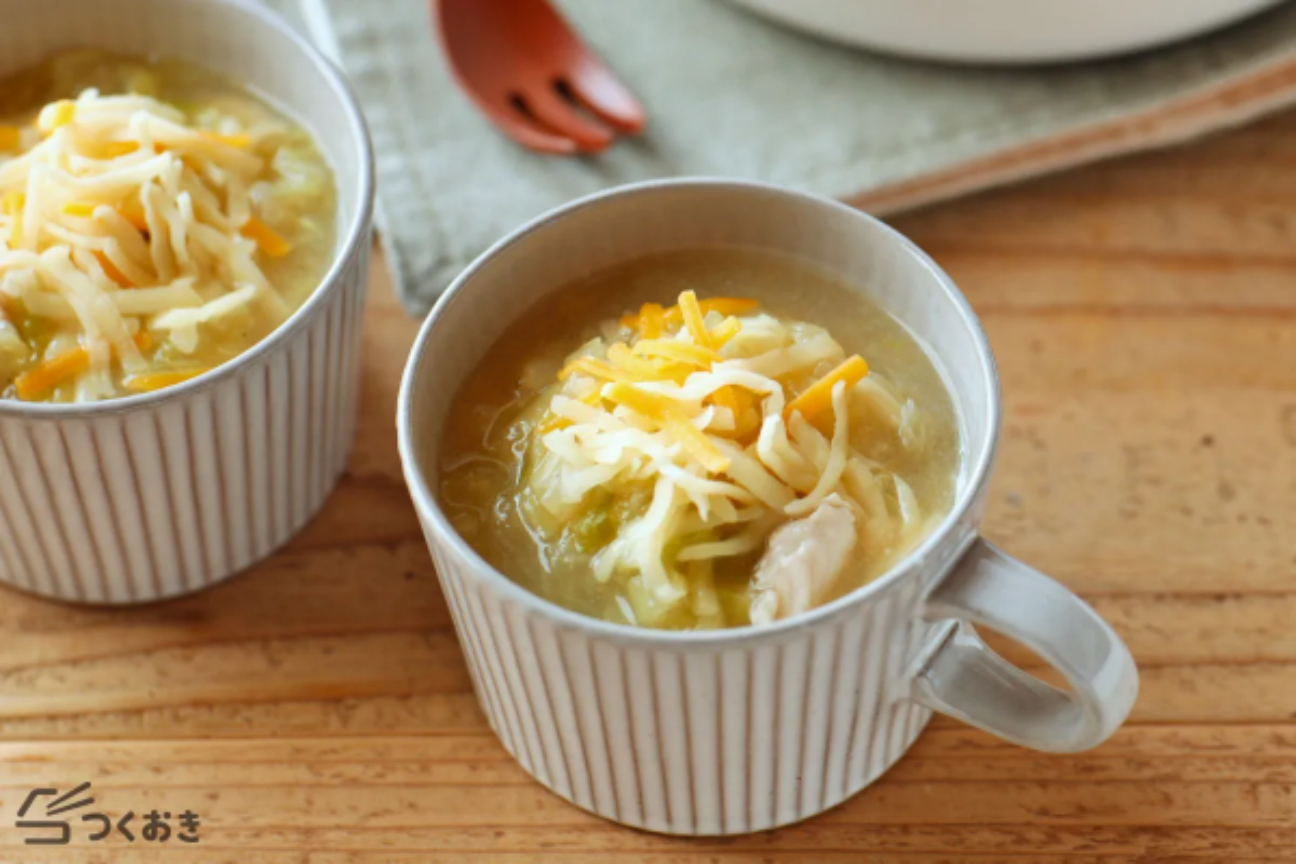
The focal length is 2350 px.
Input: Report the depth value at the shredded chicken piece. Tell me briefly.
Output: Roughly 15.1 inches.
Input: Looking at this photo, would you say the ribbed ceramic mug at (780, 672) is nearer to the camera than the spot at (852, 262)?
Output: yes
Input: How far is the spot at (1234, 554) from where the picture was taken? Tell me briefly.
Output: The camera is 18.2 inches from the spot at (1234, 554).
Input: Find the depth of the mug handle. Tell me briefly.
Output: The depth is 14.3 inches.
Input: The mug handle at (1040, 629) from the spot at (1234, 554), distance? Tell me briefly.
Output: Somewhere around 4.4 inches.
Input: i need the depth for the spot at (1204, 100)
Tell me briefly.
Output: Estimated at 21.1 inches.
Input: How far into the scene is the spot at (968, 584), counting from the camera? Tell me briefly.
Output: 14.7 inches, roughly.
